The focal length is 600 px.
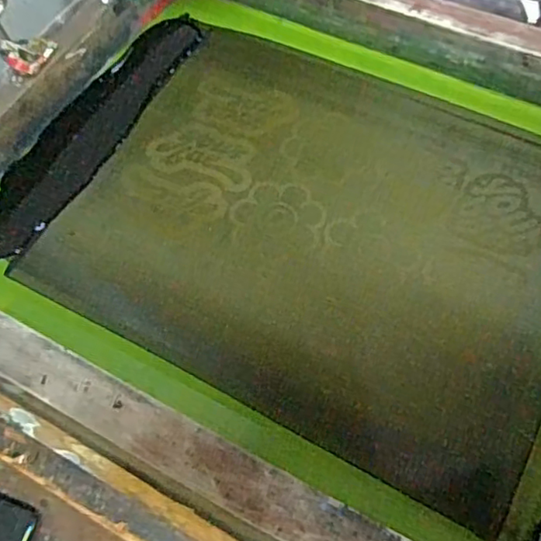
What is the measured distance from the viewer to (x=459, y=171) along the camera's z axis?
44.6 centimetres

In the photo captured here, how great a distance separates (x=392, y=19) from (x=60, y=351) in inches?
13.95

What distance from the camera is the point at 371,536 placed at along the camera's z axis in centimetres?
29.0

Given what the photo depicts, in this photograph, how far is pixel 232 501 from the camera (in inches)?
12.07

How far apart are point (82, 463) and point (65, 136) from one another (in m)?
0.267

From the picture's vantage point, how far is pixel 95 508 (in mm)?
381

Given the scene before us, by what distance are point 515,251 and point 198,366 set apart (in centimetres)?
23.2

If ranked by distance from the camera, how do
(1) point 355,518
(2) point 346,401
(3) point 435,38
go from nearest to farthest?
(1) point 355,518
(2) point 346,401
(3) point 435,38

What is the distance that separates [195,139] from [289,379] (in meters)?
0.215

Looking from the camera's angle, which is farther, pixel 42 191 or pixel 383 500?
pixel 42 191

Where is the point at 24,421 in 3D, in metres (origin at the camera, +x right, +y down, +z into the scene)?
(-0.167, 0.104, 0.409)

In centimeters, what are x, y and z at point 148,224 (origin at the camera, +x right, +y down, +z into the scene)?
(-8.9, -3.3, 44.7)

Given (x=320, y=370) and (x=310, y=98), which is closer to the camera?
(x=320, y=370)

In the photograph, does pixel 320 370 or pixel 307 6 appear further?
pixel 307 6

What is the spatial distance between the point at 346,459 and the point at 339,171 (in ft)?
0.710

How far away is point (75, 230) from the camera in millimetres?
452

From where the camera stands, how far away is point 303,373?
14.98 inches

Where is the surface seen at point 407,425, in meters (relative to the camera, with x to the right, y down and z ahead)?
(0.084, 0.096, 0.361)

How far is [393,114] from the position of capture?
478 millimetres

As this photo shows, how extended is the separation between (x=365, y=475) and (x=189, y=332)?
14.7 cm

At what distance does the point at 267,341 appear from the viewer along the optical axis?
393 millimetres

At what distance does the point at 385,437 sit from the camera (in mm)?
358

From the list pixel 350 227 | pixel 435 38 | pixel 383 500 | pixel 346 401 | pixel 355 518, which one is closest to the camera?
pixel 355 518
